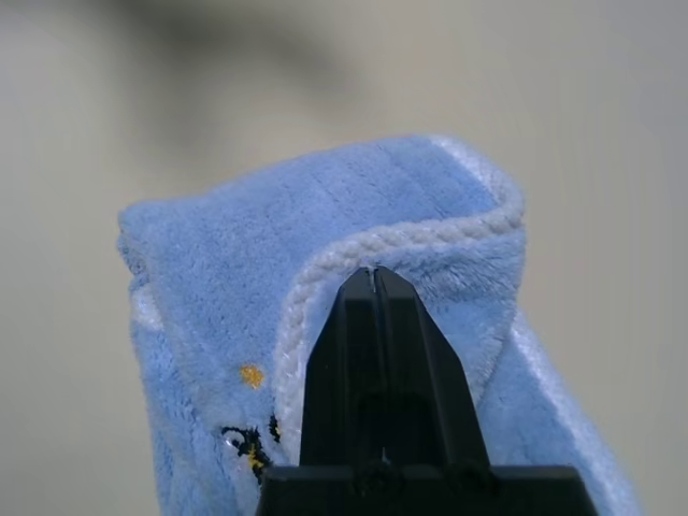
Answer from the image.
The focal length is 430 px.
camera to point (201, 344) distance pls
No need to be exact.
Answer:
Point (201, 344) sits about 14 cm away.
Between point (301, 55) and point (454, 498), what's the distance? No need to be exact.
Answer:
Looks like 22 cm.
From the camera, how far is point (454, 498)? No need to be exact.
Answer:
That's 6 cm.
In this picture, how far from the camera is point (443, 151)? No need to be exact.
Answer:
The camera is 15 cm from point (443, 151).
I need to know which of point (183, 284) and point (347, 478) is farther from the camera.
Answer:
Point (183, 284), by depth.
